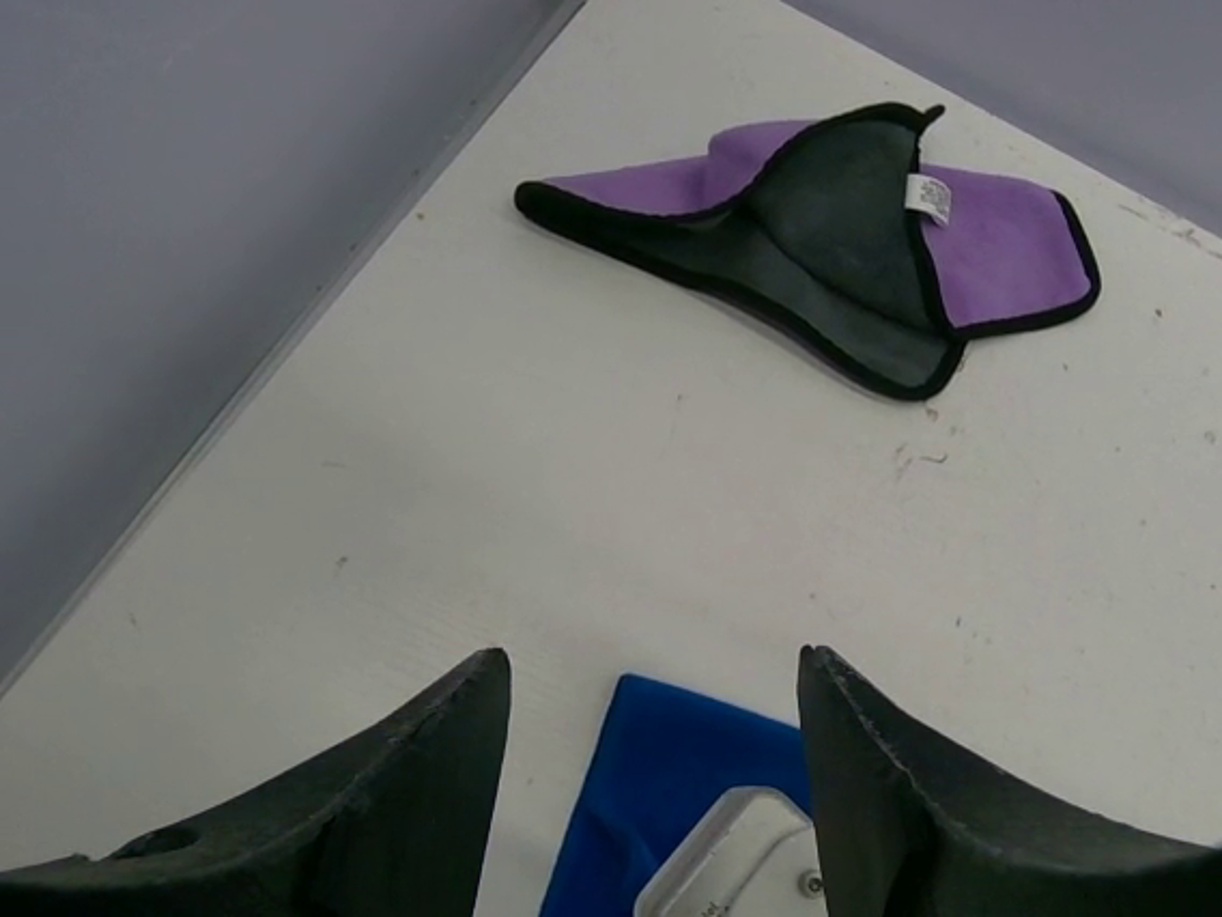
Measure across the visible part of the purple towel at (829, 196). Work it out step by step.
True span ~ 13.1 cm
Opposite edges: (770, 318), (874, 106)
Span in the image = sqrt((874 - 770)**2 + (318 - 106)**2) = 236 px
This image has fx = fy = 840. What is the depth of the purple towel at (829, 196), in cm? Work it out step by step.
Distance = focal length * true span / span in the image = 840 * 13.1 / 236 = 46.6 cm
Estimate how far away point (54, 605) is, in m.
0.361
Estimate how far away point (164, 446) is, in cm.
39.9
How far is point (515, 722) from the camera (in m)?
0.369
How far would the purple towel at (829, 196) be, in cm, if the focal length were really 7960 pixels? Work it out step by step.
Distance = focal length * true span / span in the image = 7960 * 13.1 / 236 = 441.8 cm
